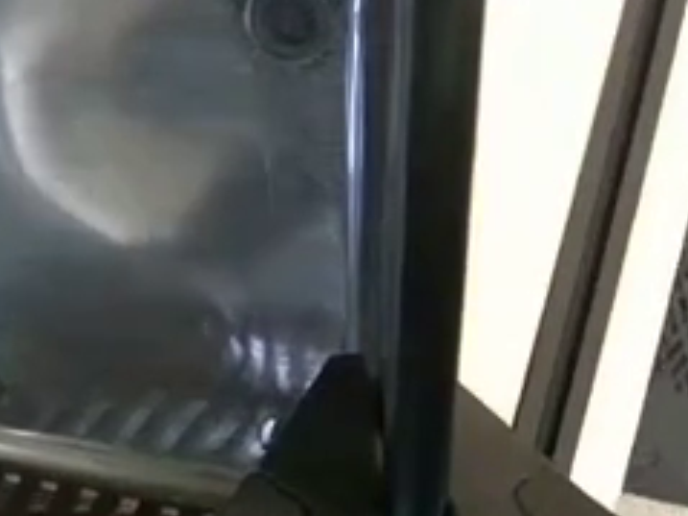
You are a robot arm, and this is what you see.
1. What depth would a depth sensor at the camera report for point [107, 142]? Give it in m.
0.146
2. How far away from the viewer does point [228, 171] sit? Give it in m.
0.145
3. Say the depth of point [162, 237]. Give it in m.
0.150
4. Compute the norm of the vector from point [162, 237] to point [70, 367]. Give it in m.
0.029
